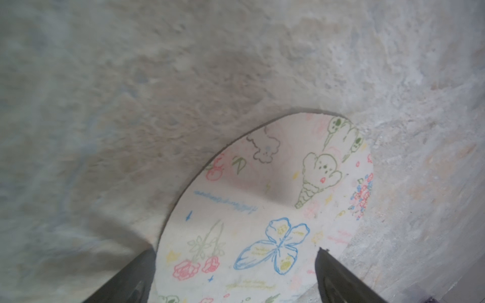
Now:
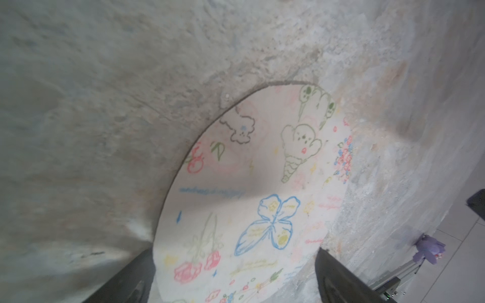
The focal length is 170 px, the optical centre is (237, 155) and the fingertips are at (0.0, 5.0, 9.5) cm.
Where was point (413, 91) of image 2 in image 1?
[465, 158]
